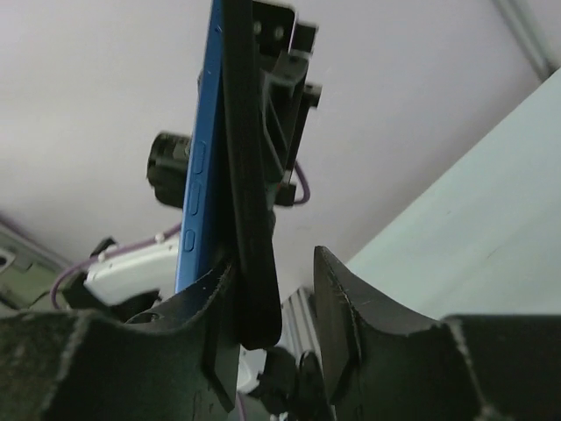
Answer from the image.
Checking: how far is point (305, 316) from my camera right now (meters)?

0.772 m.

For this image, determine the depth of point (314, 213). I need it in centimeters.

80.7 cm.

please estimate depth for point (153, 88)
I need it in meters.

0.596 m.

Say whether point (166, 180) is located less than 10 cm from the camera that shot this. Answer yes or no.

No.

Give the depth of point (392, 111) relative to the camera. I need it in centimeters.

72.8 cm.

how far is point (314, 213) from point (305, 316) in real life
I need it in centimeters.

23.5 cm.

